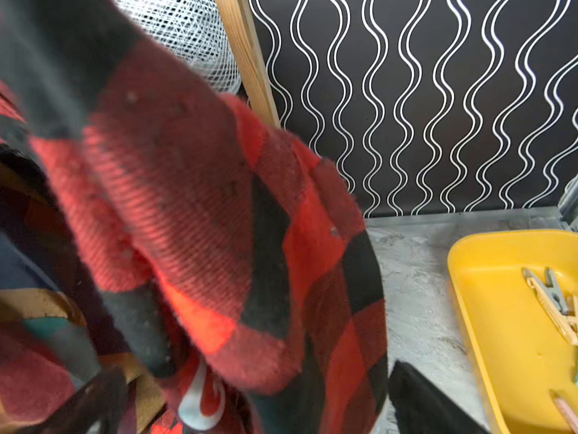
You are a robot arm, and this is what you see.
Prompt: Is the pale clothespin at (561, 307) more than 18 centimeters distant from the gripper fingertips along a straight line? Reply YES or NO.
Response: YES.

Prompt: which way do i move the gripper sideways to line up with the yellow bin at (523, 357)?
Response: Right.

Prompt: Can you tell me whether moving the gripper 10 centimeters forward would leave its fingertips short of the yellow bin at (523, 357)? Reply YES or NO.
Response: YES.

